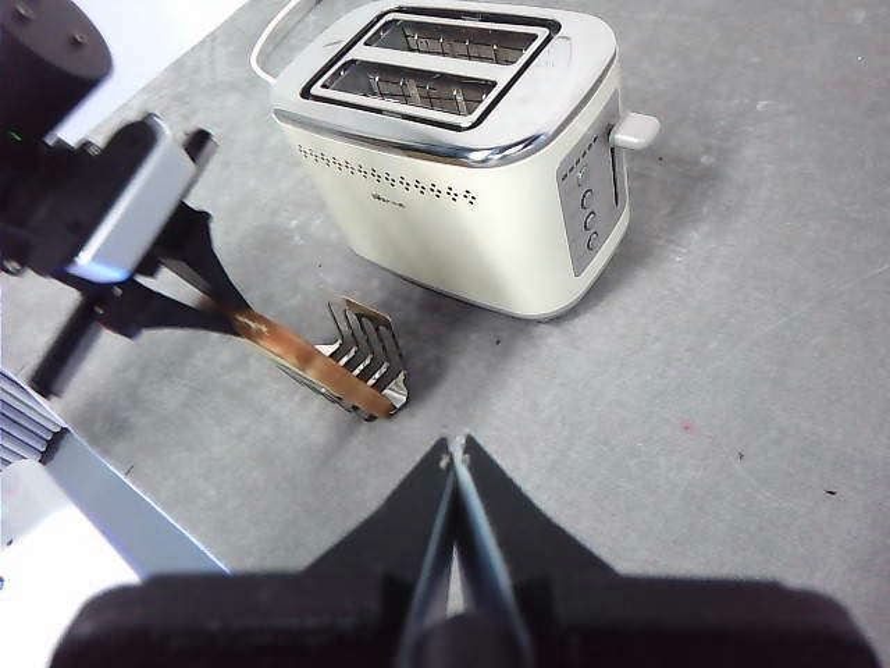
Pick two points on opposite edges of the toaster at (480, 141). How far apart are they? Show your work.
Real size: about 27.5 cm
Opposite edges: (279, 76), (627, 190)
Size in pixels = sqrt((627 - 279)^2 + (190 - 76)^2) = 366 px
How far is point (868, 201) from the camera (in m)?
0.487
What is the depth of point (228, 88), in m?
0.862
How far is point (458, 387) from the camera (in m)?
0.490
